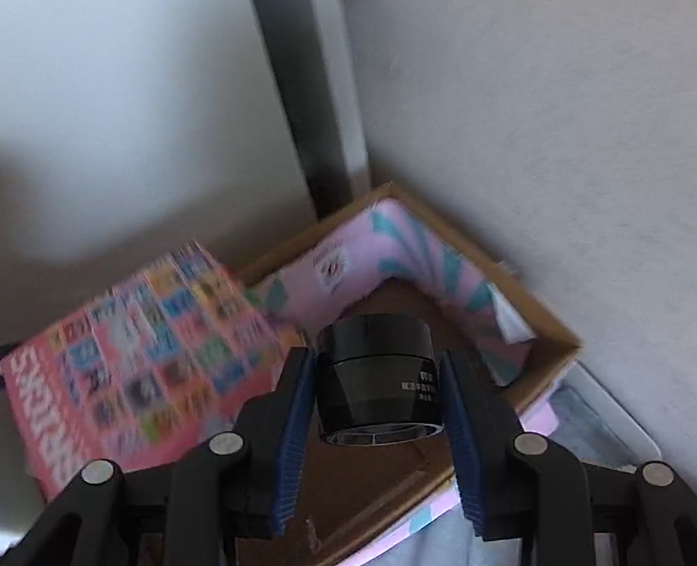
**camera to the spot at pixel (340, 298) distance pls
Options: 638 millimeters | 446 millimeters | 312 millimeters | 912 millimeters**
312 millimeters

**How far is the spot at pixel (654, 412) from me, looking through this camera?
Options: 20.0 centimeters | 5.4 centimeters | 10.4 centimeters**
20.0 centimeters

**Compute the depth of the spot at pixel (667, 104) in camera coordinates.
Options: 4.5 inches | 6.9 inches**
4.5 inches

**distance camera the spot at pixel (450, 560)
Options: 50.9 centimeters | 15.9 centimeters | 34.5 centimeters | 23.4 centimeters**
23.4 centimeters

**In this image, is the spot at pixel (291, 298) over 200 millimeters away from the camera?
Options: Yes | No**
Yes

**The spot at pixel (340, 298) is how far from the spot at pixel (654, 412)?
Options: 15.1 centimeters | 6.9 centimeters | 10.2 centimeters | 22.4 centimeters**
22.4 centimeters

